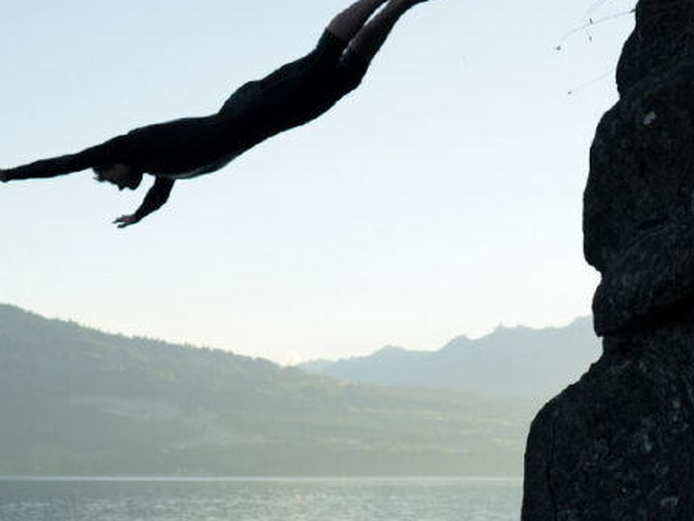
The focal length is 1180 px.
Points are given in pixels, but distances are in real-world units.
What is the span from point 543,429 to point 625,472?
0.95m

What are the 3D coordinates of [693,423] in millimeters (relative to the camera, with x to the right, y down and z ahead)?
(2260, 1079, 8211)

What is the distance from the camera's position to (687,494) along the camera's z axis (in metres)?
8.05

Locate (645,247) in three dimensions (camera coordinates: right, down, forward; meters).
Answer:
(2.05, -0.09, 8.59)

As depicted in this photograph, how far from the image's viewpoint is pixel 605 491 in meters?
8.68

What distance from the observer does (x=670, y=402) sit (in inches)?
332

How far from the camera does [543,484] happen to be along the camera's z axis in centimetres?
924

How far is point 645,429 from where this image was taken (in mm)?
8544

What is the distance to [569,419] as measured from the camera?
9.12 meters

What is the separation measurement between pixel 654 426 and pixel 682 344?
24.4 inches

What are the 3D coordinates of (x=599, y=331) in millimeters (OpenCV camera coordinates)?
(1843, 527, 9090)

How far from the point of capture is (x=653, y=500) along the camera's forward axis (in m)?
8.29

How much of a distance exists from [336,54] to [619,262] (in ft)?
9.67

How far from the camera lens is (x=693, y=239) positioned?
8.18 metres

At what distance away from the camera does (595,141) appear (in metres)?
9.65

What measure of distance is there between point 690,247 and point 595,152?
168 cm
